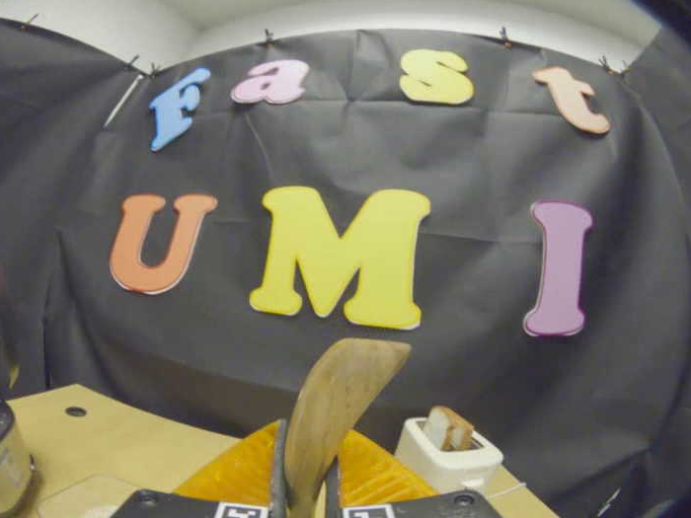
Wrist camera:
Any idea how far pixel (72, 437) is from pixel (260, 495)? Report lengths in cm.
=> 66.3 cm
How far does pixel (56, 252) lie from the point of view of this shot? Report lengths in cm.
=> 69.2 cm
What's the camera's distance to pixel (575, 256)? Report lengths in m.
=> 0.516 m
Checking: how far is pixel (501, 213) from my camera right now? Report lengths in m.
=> 0.580 m
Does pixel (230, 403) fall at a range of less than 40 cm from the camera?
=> no
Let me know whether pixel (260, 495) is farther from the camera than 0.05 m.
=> yes
